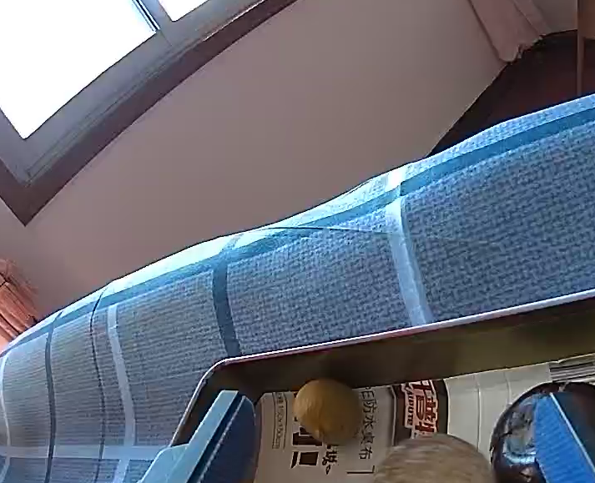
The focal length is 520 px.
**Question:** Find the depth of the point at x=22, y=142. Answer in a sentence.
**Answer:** Its depth is about 1.15 m.

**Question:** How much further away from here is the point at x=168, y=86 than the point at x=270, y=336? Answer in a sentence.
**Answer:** It's 1.06 m deeper.

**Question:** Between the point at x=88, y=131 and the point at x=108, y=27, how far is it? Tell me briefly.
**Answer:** Somewhere around 0.34 m.

